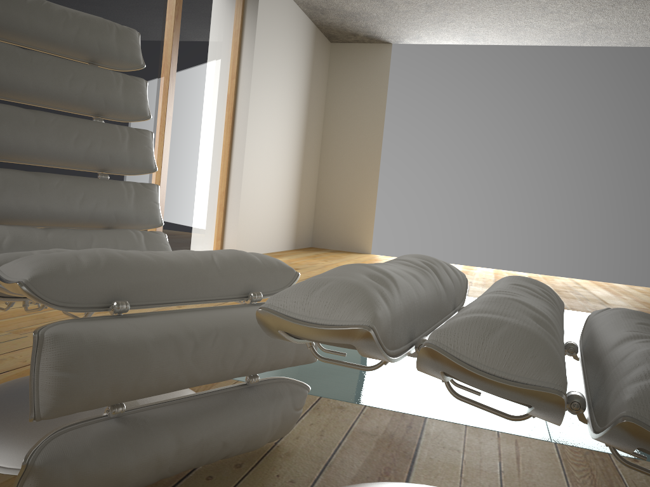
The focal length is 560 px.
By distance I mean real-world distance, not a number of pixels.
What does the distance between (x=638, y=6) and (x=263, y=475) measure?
5.19 m

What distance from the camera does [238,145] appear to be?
475cm

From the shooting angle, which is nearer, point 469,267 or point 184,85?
point 184,85

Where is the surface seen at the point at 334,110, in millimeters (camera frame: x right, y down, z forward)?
(109, -1388, 6689)

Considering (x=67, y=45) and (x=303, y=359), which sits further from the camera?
(x=67, y=45)

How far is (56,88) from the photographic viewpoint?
1401 millimetres

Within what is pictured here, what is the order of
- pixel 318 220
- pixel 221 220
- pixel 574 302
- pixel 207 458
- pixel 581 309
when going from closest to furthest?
pixel 207 458 < pixel 581 309 < pixel 574 302 < pixel 221 220 < pixel 318 220

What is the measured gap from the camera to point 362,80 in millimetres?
6590

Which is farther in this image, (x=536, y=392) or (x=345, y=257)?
(x=345, y=257)

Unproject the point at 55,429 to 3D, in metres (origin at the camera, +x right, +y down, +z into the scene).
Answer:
(-0.39, 0.29, 0.81)

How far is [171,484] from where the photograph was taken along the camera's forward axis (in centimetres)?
97

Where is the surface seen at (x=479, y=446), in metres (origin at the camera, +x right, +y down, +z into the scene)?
(0.35, 0.49, 1.26)

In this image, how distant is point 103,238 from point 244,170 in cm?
345

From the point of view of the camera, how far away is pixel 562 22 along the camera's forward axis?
5.30 metres

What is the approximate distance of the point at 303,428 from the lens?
49.9 inches

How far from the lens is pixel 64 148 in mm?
1375

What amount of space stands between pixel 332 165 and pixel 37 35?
5.34 metres

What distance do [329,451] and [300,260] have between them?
3.85 m

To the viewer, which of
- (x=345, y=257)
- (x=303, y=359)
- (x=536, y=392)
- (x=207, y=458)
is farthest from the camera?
(x=345, y=257)

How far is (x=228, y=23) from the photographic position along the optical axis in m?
4.54

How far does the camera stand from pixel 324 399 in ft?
4.81

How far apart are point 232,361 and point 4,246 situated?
23.0 inches

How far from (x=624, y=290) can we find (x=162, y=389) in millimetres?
5276
